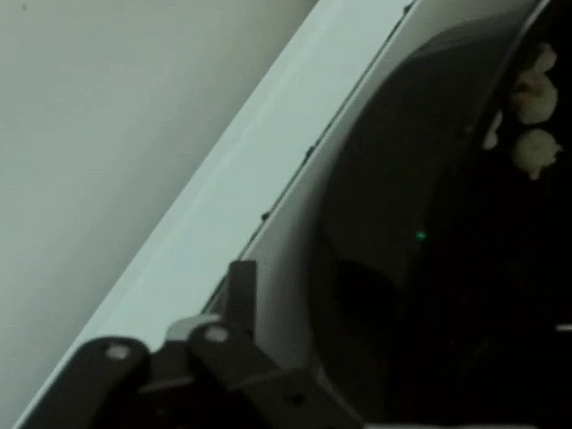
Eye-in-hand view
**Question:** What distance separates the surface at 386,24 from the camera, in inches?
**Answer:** That's 7.0 in.

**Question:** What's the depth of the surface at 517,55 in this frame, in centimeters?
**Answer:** About 12.8 cm from the camera.

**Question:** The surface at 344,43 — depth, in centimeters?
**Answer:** Looks like 18.2 cm.

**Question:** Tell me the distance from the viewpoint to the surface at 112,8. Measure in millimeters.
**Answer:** Approximately 178 mm.

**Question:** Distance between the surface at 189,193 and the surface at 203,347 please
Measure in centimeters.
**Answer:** I get 7.6 cm.

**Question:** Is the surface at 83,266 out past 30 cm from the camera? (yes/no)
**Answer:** No

